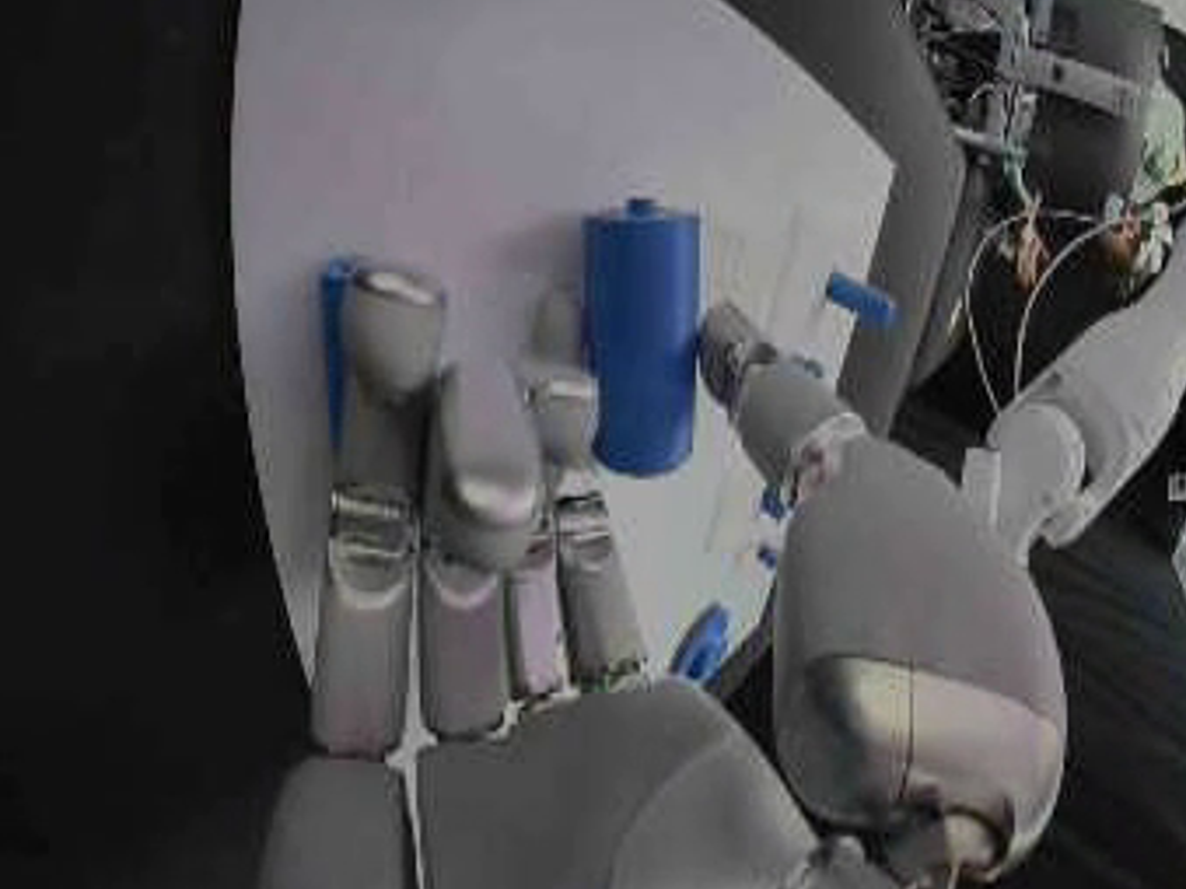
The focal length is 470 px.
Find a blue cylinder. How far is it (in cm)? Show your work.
Position in the image: (638, 257)
Edges: (589, 337), (694, 337)
Size in pixels = 694 - 589 = 105 px
Actual size ~ 2.9 cm
Depth = focal length * actual size / size in pixels = 470 * 2.9 / 105 = 13.0 cm
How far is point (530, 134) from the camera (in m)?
0.112
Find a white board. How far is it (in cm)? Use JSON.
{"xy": [453, 61], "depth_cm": 9.1}
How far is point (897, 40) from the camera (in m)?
0.261
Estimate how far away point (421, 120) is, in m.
0.091
